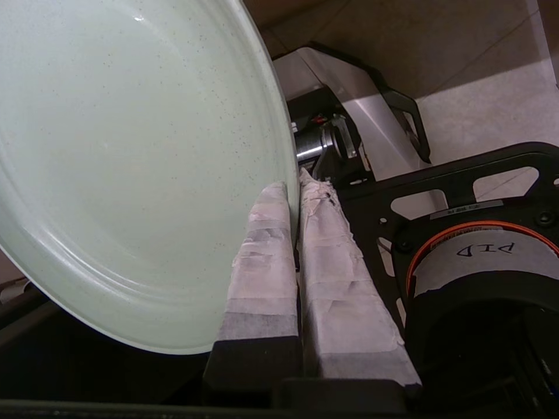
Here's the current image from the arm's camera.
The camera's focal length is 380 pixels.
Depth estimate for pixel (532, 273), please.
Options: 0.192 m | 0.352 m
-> 0.192 m
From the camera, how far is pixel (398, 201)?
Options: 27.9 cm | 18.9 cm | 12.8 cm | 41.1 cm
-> 27.9 cm
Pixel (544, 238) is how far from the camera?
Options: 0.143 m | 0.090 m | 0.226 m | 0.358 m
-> 0.226 m
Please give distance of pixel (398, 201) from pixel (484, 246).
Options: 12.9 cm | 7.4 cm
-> 7.4 cm
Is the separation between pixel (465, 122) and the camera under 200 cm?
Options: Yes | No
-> Yes
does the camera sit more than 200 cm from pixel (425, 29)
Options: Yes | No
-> No
